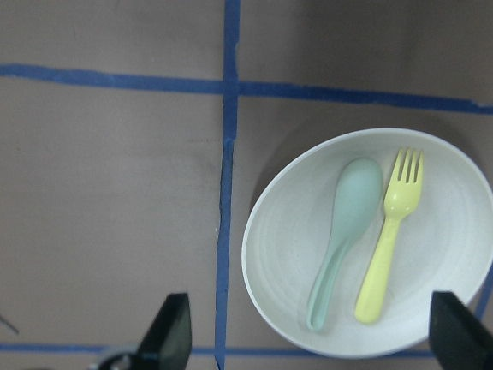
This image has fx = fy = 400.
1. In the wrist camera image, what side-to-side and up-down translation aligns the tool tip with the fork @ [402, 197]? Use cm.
You'd go 7.5 cm to the right and 1.5 cm up.
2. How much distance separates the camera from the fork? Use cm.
Roughly 29.6 cm from the viewpoint.
